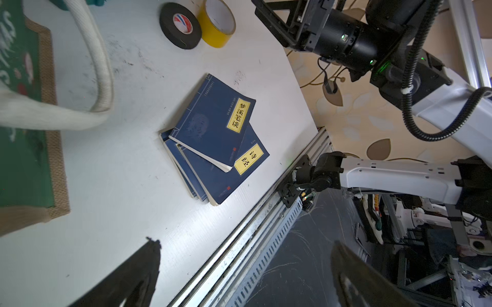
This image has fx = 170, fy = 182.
Operator: Looking at the image, is the navy books @ (x=213, y=138) situated on the gripper's left or right?
Robot: left
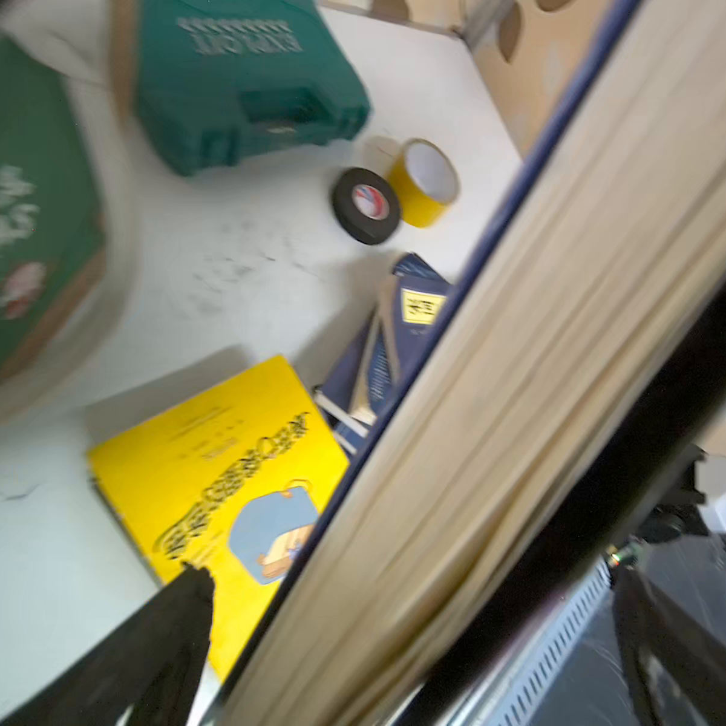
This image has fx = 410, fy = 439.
Operator: Looking at the image, is the black tape roll @ (x=365, y=204) situated on the gripper's left or right?
Robot: left
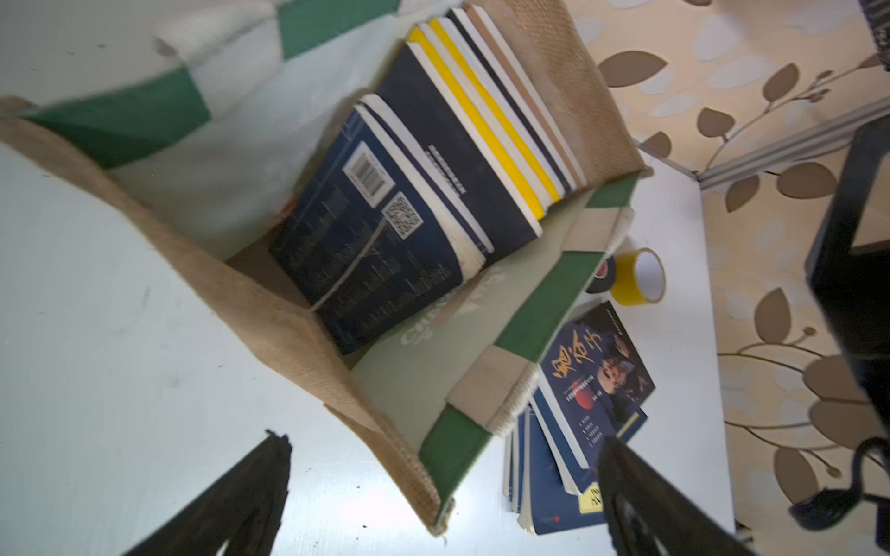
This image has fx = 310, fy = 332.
Operator: Looking at the image, is the outermost navy book @ (x=376, y=230) situated on the gripper's left or right?
Robot: left
